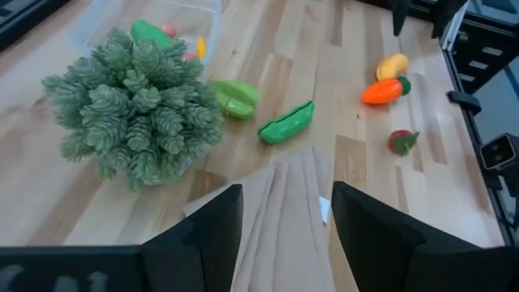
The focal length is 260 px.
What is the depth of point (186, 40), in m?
0.45
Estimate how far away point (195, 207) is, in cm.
27.6
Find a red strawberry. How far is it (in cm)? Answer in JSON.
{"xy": [402, 138], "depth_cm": 37.1}
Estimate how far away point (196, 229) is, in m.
0.07
